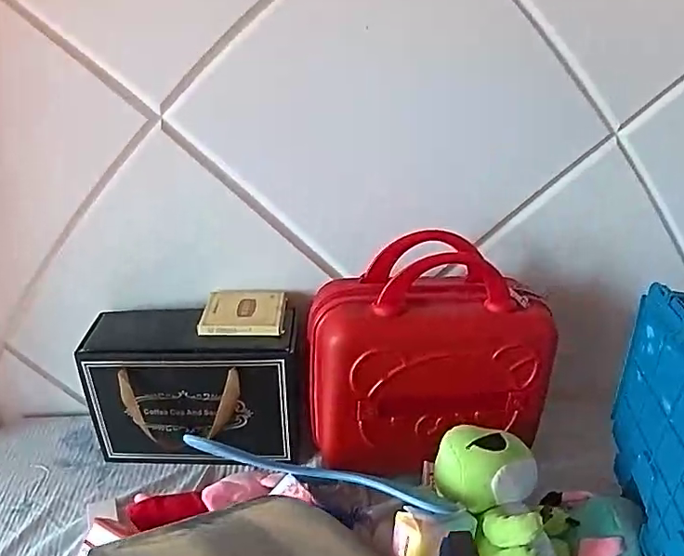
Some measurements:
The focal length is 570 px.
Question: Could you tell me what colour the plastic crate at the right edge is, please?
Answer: The plastic crate is blue.

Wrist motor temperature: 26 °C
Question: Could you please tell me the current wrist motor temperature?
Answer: The wrist motor temperature is 26 °C.

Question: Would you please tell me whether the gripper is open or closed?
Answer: I can't tell whether the gripper is open or closed, as its jaws aren't clearly visible in this photo.

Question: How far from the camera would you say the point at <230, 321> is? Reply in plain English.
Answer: It's roughly 27.5 inches from the lens.

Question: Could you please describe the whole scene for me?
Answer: Several items are set against a pale wall with diagonal lines, including a box with ribbon handles, a hard case with two handles and part of a plastic crate. A small flat box rests on top of the box with ribbon handles. In front of them is a pile of soft toys, with a long thin curved object lying across the foreground.

